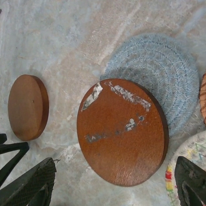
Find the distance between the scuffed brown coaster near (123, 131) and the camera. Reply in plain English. I'd estimate 0.165 metres.
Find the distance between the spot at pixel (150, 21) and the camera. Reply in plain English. I'd estimate 0.169 metres.
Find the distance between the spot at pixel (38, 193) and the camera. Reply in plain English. I'd estimate 0.081 metres.
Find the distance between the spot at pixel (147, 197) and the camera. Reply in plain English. I'd estimate 0.166 metres.
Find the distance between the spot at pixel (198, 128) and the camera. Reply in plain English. I'd estimate 0.140 metres.
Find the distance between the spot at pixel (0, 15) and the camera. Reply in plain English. I'd estimate 0.380 metres.
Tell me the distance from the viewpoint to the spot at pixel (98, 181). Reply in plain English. The spot at pixel (98, 181) sits about 0.205 metres away.
